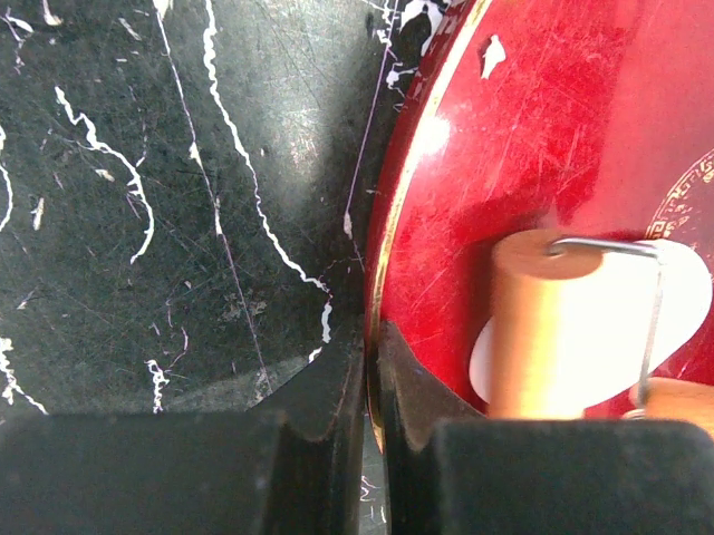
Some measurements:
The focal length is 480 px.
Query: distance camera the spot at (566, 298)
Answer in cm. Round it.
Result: 12cm
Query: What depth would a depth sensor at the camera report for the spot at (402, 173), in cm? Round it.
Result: 11cm
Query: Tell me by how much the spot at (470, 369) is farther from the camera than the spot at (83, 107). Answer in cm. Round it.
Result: 7cm
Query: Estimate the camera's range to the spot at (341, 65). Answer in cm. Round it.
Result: 11cm
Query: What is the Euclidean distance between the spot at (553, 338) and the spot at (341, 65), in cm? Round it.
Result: 9cm
